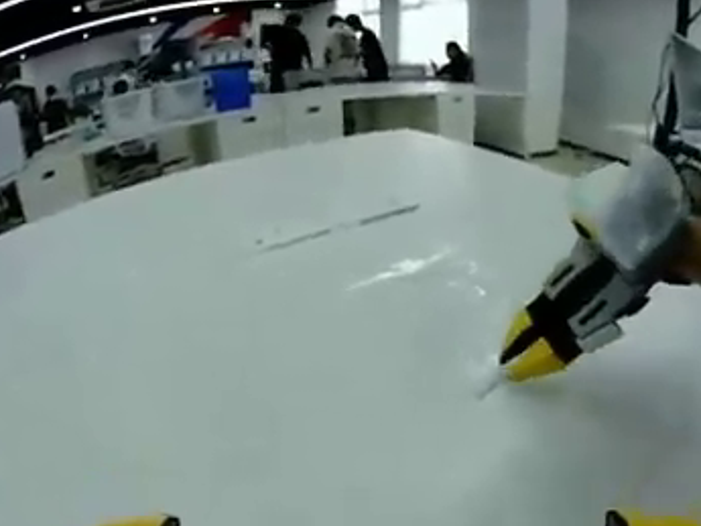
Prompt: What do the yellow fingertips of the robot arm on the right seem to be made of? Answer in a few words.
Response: Plastic or rubber

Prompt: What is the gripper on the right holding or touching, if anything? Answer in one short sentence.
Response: It seems to be holding a small, whitish, see-through object against the white surface.

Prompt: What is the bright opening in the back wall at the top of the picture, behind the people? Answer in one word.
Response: Window

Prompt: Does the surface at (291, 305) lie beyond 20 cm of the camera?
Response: Yes

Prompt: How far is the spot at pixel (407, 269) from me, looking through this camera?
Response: Around 51.2 cm

